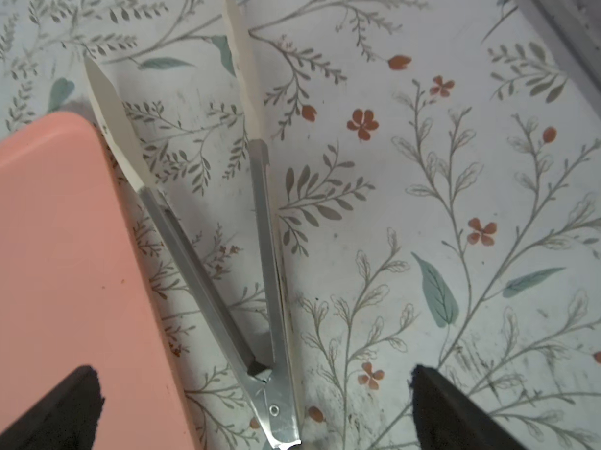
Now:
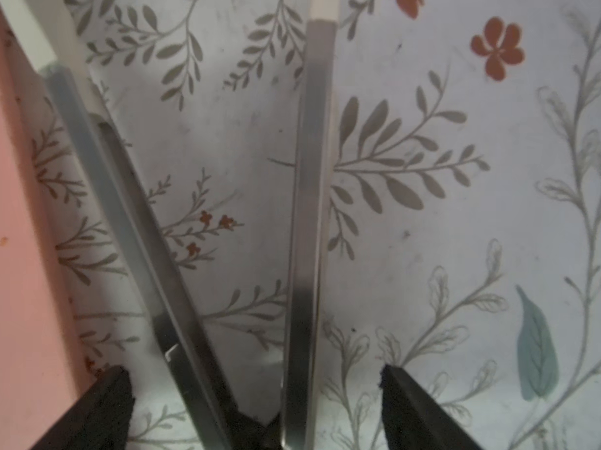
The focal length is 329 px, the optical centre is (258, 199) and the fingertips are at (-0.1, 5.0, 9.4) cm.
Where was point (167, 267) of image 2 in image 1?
[206, 280]
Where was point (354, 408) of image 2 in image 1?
[328, 350]
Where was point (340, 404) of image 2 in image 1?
[318, 349]
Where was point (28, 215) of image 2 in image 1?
[136, 265]
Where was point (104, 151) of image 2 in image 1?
[169, 224]
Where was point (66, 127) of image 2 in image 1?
[150, 216]
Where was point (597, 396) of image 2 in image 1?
[490, 316]
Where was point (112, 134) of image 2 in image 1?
[171, 215]
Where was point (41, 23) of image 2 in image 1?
[136, 170]
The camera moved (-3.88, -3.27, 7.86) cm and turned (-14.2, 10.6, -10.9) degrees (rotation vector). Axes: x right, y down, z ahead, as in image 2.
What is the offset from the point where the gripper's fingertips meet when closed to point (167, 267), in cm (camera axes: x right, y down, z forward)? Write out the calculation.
In image 1: (206, 280)
Lens distortion: small
Corrected for the turn = (206, 280) rotated by (14.2, -10.6, 10.9) degrees = (136, 182)
Shift in y = 182 - 267 = -85 px
Pixels from centre = 182 - 199 = -17 px
Depth = (focal length * move down - pixels from centre * move ahead) / shift = (329 * (-3.27) - (-17) * 7.86) / (-85) = (-1075.83 - (-133.62)) / (-85) = -942.21 / (-85) = 11.1 cm
Right of the camera ≈ -3.1 cm
Down from the camera ≈ 2.1 cm
From the fingertips = (right, down, depth) - fingertips = (-3.1, 2.1, 11.1) - (-0.1, 5.0, 9.4) = (-3.0, -2.9, 1.7) cm
Between the fingers? no
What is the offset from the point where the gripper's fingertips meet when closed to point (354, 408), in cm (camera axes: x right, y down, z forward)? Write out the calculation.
In image 1: (328, 350)
Lens distortion: small
Corrected for the turn = (328, 350) rotated by (14.2, -10.6, 10.9) degrees = (244, 262)
Shift in y = 262 - 408 = -146 px
Pixels from centre = 262 - 199 = 63 px
Depth = (focal length * move down - pixels from centre * move ahead) / shift = (329 * (-3.27) - 63 * 7.86) / (-146) = (-1075.83 - 495.18) / (-146) = -1571.01 / (-146) = 10.8 cm
Right of the camera ≈ 3.2 cm
Down from the camera ≈ 6.4 cm
From the fingertips = (right, down, depth) - fingertips = (3.2, 6.4, 10.8) - (-0.1, 5.0, 9.4) = (3.3, 1.4, 1.4) cm
Between the fingers? no
